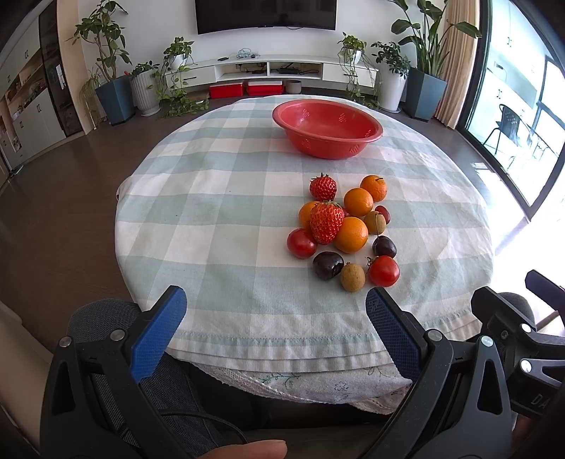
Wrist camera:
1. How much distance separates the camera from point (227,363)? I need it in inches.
It's 6.2 in away.
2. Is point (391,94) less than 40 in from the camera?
No.
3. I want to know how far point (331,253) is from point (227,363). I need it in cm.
Somewhere around 14.3 cm.
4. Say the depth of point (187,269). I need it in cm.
21.9 cm from the camera.
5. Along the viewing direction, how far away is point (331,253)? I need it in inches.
Roughly 8.3 in from the viewpoint.
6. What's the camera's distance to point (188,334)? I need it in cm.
It's roughly 17.0 cm from the lens.
